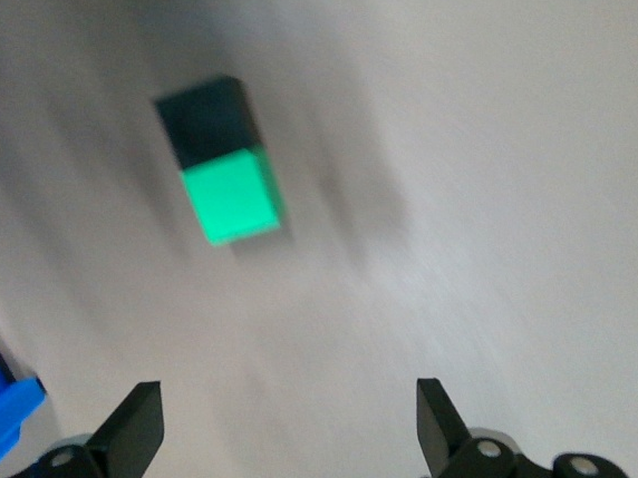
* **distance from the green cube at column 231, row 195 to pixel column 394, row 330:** 12.0 cm
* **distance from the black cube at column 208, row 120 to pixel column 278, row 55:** 5.3 cm
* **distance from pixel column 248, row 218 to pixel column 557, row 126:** 15.8 cm
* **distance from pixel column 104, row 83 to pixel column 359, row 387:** 21.9 cm
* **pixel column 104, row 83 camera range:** 22.1 cm
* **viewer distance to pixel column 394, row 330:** 24.5 cm
